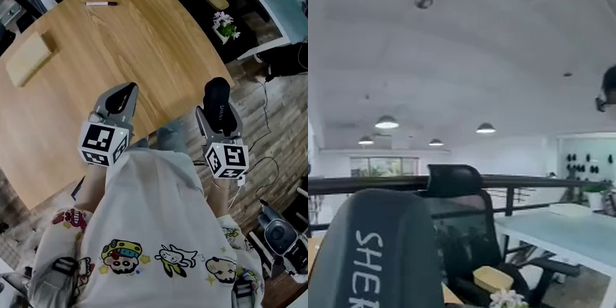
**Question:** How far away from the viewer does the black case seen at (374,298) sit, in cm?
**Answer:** approx. 5 centimetres

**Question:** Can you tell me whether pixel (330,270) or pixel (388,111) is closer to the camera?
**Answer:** pixel (330,270)

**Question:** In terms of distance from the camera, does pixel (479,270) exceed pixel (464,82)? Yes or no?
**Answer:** no

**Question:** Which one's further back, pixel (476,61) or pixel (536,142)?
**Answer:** pixel (536,142)

